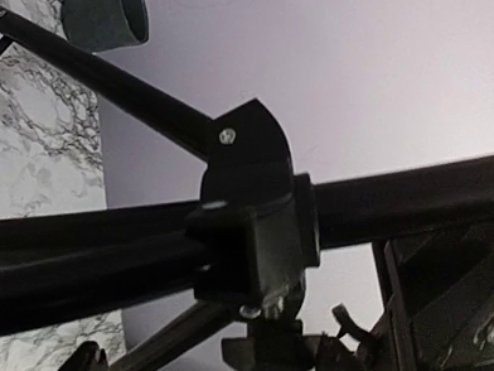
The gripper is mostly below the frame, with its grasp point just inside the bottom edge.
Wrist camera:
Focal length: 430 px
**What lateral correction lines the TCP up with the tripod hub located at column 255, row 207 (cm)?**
right by 0.9 centimeters

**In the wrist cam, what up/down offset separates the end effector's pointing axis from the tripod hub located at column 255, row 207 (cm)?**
up by 4.0 centimeters

